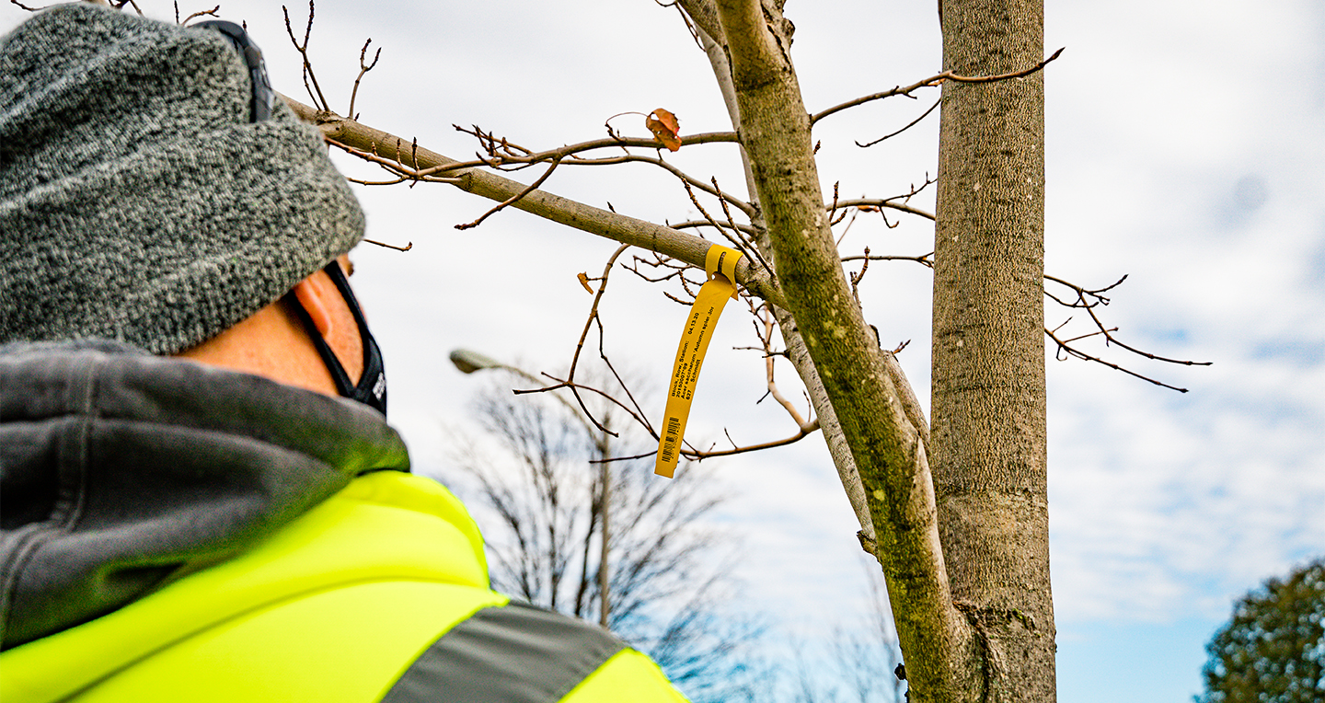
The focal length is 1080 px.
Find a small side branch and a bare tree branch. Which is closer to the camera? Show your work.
Small side branch: pixel (932, 84), depth ≈ 78.8 cm
Bare tree branch: pixel (545, 202), depth ≈ 103.3 cm
Compare the depths: 78.8 < 103.3
Closer: small side branch
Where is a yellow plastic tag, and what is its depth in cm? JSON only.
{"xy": [696, 350], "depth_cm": 85.9}
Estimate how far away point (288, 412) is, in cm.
41.3
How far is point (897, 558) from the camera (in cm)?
78.1
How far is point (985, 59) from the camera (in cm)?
97.8
